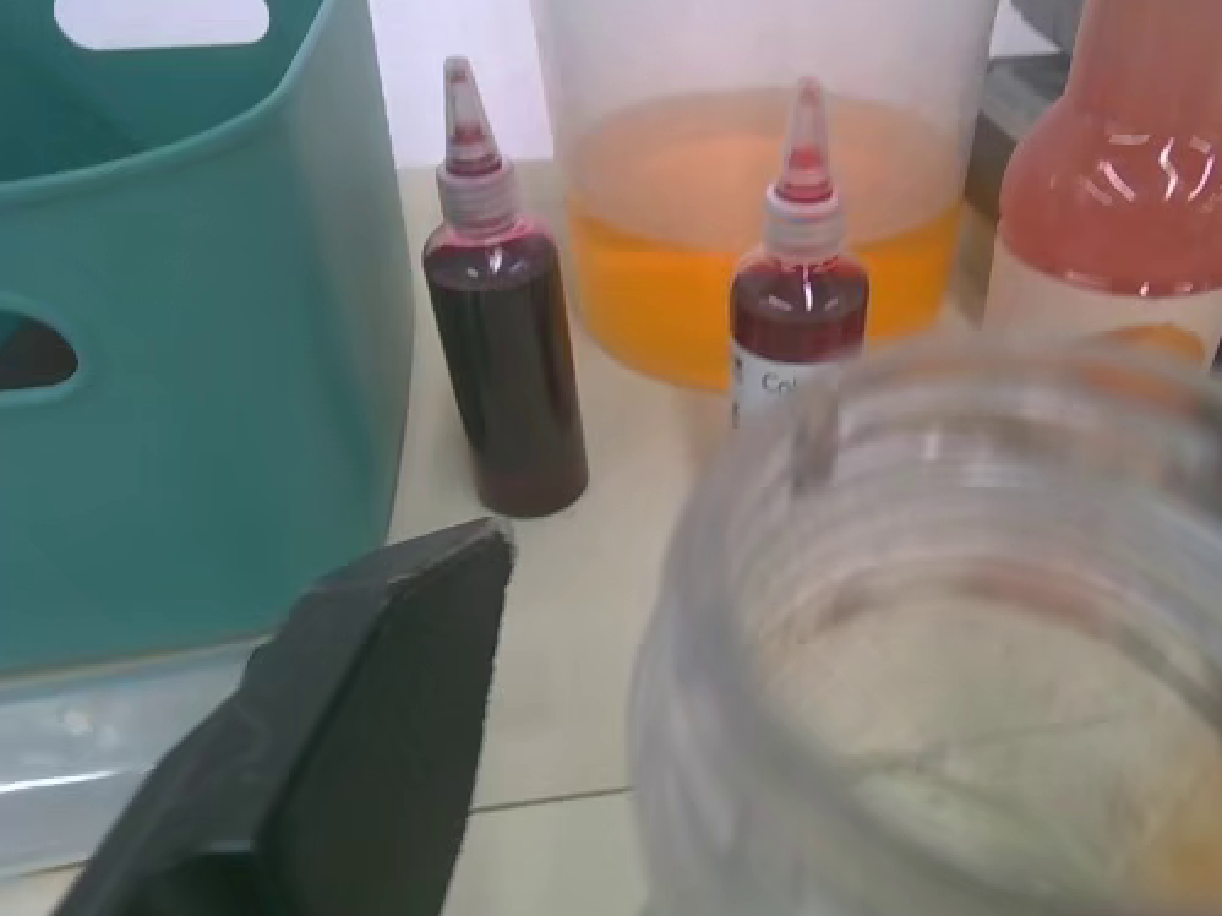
Is the juice bottle at x=1132, y=204 the wrong answer to 'which is more to the right in this image, the juice bottle at x=1132, y=204 or the small red-filled dropper bottle at x=495, y=277?'
=> no
Which side edge of the image is the juice bottle at x=1132, y=204 not nearer to than the white cap at x=478, y=192, right or left?
=> left
